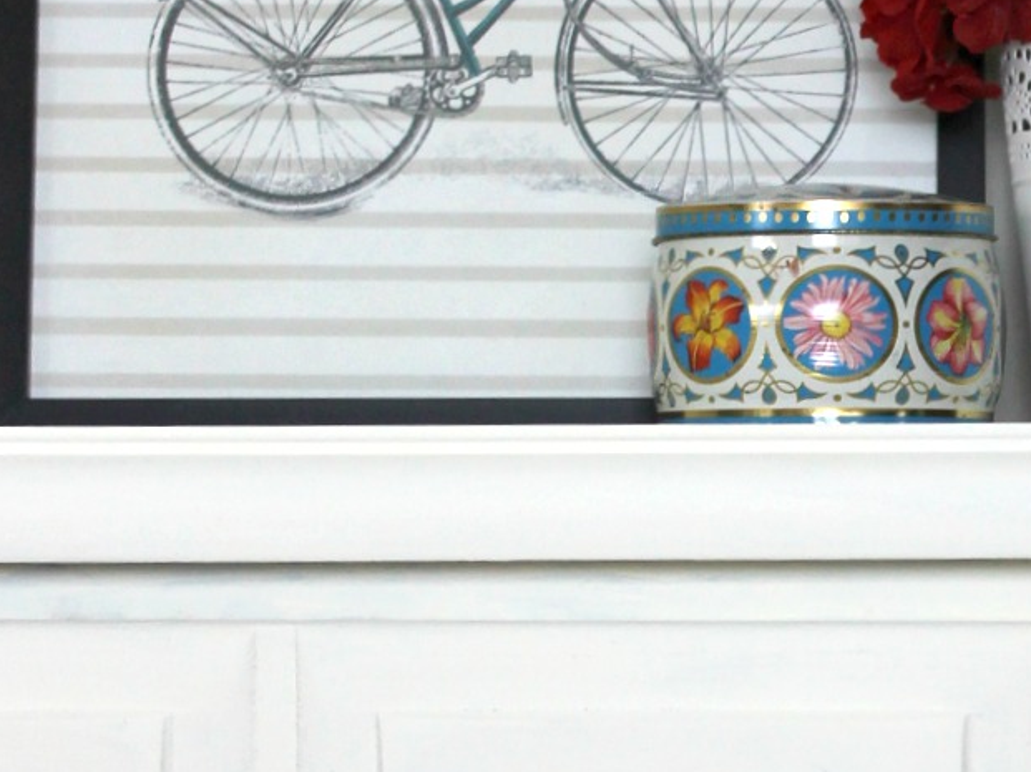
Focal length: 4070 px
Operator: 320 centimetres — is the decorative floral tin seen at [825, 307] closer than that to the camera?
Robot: yep
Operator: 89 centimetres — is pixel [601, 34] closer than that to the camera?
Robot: nope
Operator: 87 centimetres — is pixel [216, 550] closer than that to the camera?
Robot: nope
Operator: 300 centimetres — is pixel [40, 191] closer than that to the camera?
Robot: yep
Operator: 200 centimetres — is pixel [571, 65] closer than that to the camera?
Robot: yep
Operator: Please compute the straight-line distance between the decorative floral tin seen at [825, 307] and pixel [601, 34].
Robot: My estimate is 0.230 metres.
